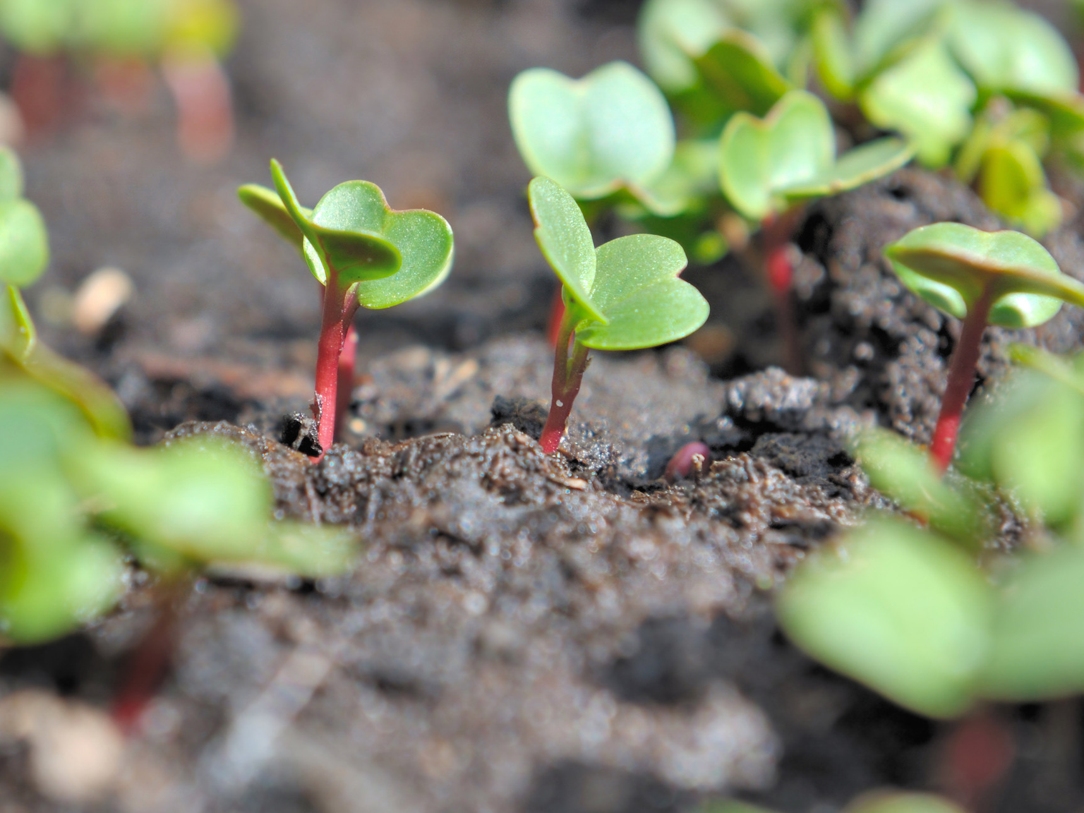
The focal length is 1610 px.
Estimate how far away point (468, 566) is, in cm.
13.7
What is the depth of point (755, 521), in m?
0.144
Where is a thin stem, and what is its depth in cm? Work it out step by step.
Location: (961, 379)
Edge pixels: (936, 469), (988, 280)
Size in the image = √((988 − 936)² + (469 − 280)²) = 196 px
Real size ≈ 1.8 cm
Distance from the camera = focal length × real size / size in the image = 1610 × 1.8 / 196 = 14.8 cm
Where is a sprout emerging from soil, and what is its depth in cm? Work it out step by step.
Location: (353, 269)
Edge pixels: (323, 453), (356, 183)
Size in the image = √((356 − 323)² + (453 − 183)²) = 272 px
Real size ≈ 2.5 cm
Distance from the camera = focal length × real size / size in the image = 1610 × 2.5 / 272 = 14.8 cm
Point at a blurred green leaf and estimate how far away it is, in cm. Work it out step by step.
Location: (592, 128)
Edge pixels: (508, 112), (675, 143)
Size in the image = √((675 − 508)² + (143 − 112)²) = 170 px
Real size ≈ 1.8 cm
Distance from the camera = focal length × real size / size in the image = 1610 × 1.8 / 170 = 17.0 cm
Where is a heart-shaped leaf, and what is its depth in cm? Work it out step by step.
Location: (895, 614)
Edge pixels: (800, 568), (985, 660)
Size in the image = √((985 − 800)² + (660 − 568)²) = 207 px
Real size ≈ 1.4 cm
Distance from the camera = focal length × real size / size in the image = 1610 × 1.4 / 207 = 10.9 cm
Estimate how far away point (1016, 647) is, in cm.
10.5
